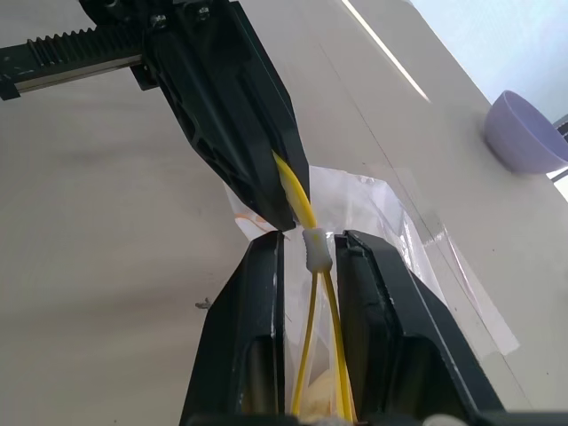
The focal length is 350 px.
As the crow flies, pixel (x=139, y=164) to the small white slider at (x=316, y=252) is 14 centimeters.
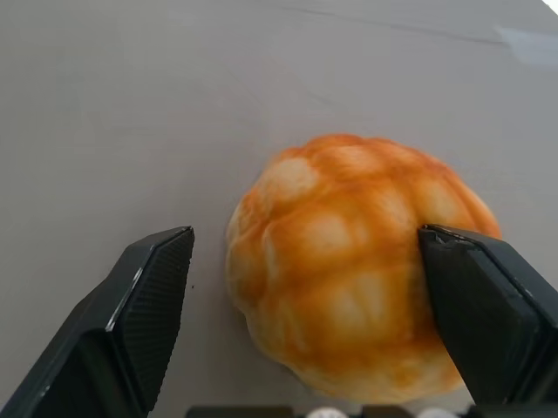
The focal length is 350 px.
As the crow flies, pixel (x=102, y=308) to the orange snack at (x=357, y=300) is 5 centimeters.
